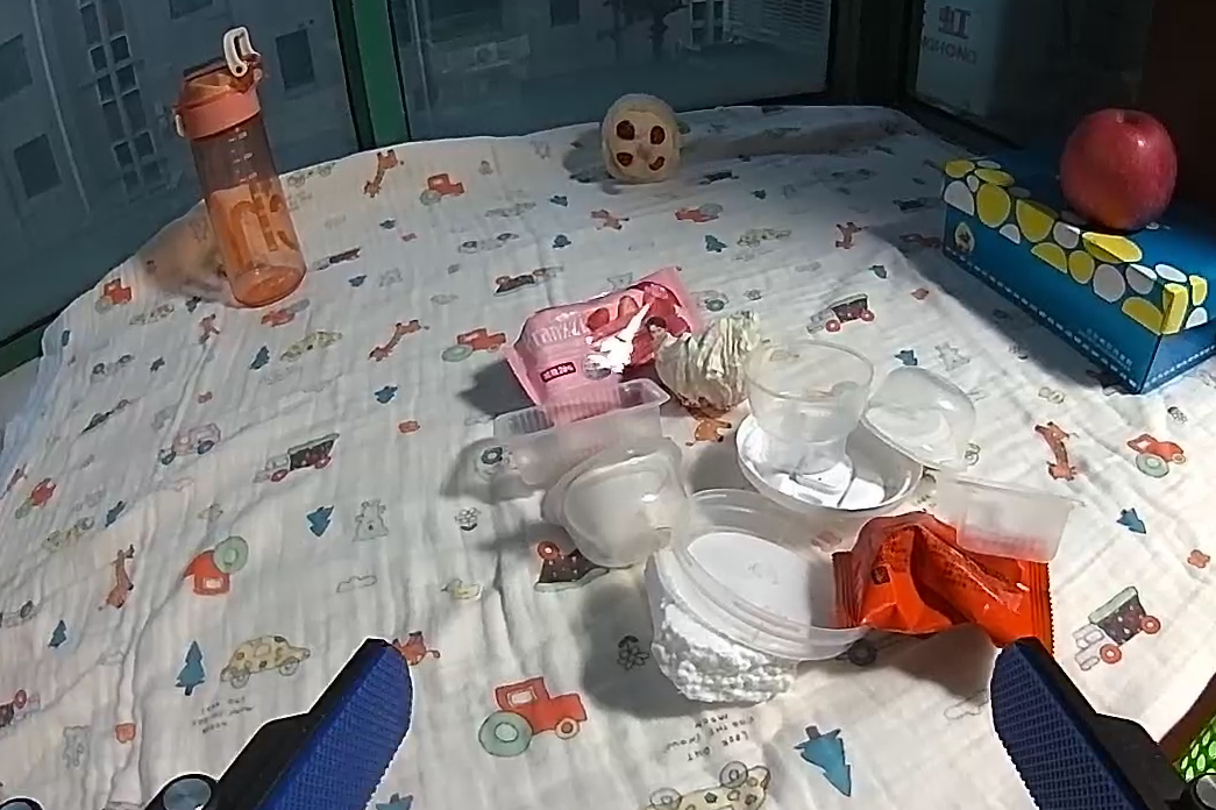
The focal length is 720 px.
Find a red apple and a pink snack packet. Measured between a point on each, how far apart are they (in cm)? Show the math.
Red apple: at (1118, 169), depth: about 37.9 cm
Pink snack packet: at (569, 353), depth: about 41.1 cm
Difference in the image plane: about 36.7 cm
Depth difference = 41.1 - 37.9 = 3.2 cm
Straight-line distance = sqrt(difference in the image plane^2 + depth difference^2) = sqrt(36.7^2 + 3.2^2) = 36.8 cm
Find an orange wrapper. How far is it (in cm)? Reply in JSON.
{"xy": [905, 578], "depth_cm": 27.4}
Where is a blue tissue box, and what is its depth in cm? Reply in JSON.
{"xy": [1151, 300], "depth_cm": 37.0}
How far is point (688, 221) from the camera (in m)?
0.607
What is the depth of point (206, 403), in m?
0.434
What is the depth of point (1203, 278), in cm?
36.7
